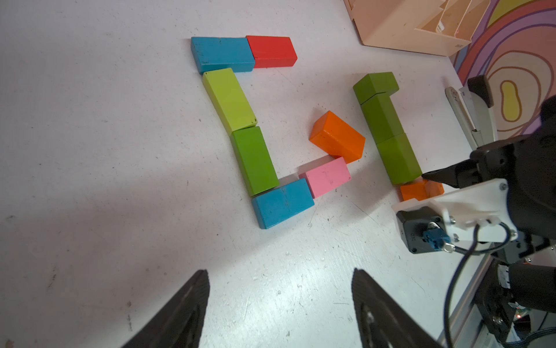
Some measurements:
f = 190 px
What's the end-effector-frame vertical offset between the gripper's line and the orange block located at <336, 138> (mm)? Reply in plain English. Aligning the fingers with the orange block located at <336, 138>, as seen in the wrist camera, takes a vertical move of 20 mm up.
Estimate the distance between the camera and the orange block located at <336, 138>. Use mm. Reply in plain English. The z-distance from the camera to the orange block located at <336, 138> is 221 mm.
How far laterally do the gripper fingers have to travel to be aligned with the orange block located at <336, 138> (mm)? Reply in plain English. Taken left-right from the claw, the orange block located at <336, 138> is located 66 mm right.
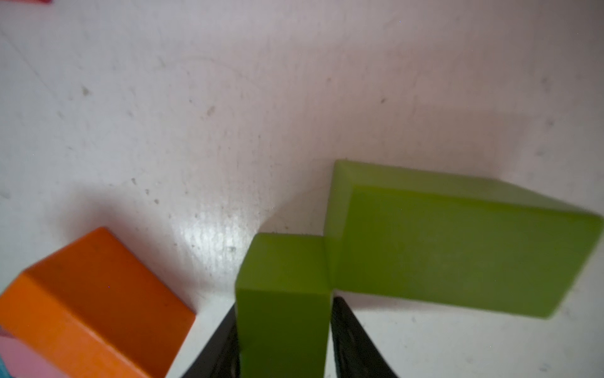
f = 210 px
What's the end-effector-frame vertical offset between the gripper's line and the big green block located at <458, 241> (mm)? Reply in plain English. Aligning the fingers with the big green block located at <458, 241>, as seen in the wrist camera, takes a vertical move of 53 mm up.
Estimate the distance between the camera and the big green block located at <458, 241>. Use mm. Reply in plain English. The z-distance from the camera to the big green block located at <458, 241> is 53 mm.
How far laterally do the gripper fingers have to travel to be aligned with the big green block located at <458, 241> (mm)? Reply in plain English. Taken left-right from the claw, the big green block located at <458, 241> is located 42 mm right.
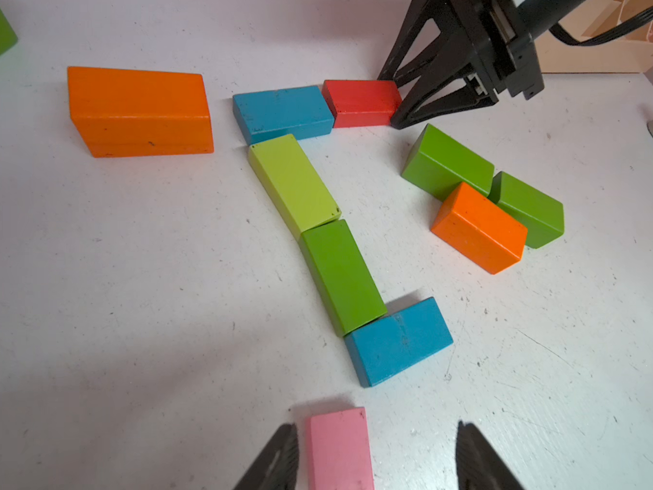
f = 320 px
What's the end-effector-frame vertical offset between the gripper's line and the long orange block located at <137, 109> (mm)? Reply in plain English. Aligning the fingers with the long orange block located at <137, 109>, as seen in the wrist camera, takes a vertical move of 77 mm up.
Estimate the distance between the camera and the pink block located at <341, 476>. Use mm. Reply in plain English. The z-distance from the camera to the pink block located at <341, 476> is 150 mm.
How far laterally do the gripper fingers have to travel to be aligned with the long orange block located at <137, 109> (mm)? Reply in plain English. Taken left-right from the claw, the long orange block located at <137, 109> is located 118 mm left.
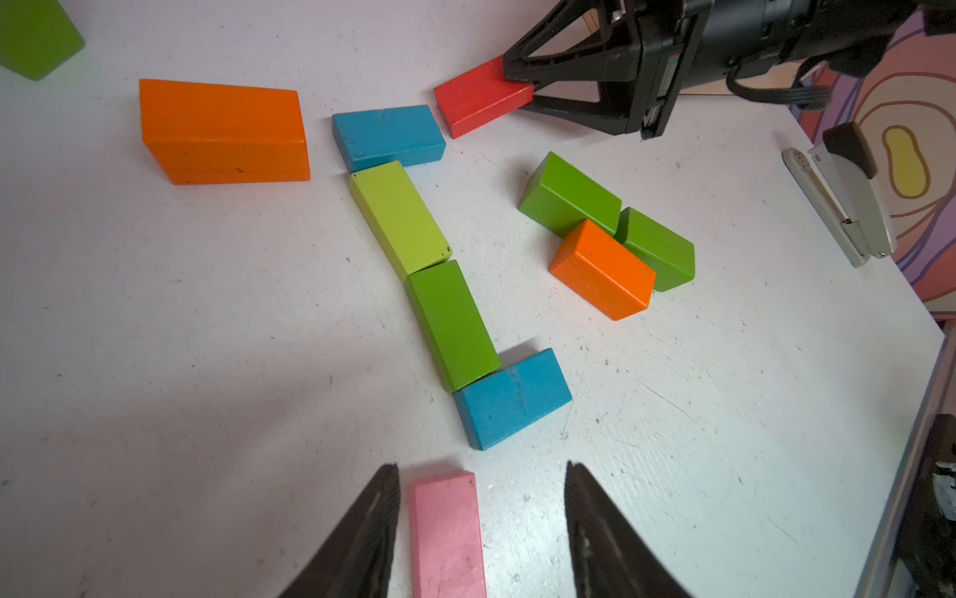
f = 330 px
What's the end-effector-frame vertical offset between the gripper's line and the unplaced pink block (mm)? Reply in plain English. Aligning the fingers with the unplaced pink block, as seen in the wrist camera, takes a vertical move of 61 mm down.
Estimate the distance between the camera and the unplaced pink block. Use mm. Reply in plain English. The z-distance from the camera to the unplaced pink block is 142 mm.
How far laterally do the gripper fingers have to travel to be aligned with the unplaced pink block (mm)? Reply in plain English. Taken left-right from the claw, the unplaced pink block is located 14 mm left.
